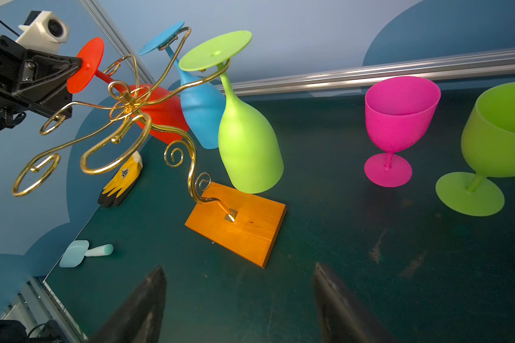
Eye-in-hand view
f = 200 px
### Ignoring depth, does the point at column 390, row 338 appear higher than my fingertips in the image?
No.

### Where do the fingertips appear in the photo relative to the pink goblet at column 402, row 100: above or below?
Below.

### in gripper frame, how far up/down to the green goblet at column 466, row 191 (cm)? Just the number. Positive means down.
10.1

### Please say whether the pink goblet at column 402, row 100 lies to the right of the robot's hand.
Yes.

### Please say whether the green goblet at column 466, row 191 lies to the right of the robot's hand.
Yes.

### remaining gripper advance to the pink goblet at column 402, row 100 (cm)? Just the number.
26.1

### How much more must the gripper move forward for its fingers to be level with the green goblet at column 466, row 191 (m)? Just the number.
0.201

